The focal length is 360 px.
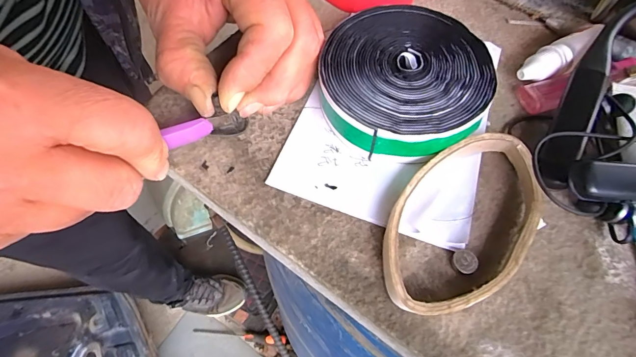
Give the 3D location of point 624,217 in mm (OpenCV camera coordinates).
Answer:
(148, 19, 174)

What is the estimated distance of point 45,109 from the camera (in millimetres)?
130

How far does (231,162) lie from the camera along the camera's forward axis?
0.201m

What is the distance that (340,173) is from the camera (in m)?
0.197

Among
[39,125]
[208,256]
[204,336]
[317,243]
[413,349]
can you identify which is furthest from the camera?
[208,256]

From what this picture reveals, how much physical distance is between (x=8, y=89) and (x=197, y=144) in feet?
0.297

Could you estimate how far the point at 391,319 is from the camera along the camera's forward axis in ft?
0.529

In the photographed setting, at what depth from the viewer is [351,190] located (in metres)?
0.192

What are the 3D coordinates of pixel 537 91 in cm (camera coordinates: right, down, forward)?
(13.0, -5.1, 21.3)

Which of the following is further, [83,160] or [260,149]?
[260,149]

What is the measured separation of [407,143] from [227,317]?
102.4 cm

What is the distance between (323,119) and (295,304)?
0.630ft

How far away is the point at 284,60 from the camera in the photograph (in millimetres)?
186

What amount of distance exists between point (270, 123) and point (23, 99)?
11.5 centimetres

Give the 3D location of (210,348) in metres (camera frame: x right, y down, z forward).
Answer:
(-0.302, 0.477, 1.014)

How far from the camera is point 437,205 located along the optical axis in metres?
0.184

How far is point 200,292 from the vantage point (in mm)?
1014

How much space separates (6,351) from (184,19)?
4.093 feet

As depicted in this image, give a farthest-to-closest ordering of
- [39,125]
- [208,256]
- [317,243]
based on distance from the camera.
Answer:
[208,256], [317,243], [39,125]

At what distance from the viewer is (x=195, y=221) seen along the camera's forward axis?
101.9 centimetres

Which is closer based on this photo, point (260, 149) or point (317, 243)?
point (317, 243)

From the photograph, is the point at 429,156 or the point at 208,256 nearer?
the point at 429,156

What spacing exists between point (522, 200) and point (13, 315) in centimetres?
129.2
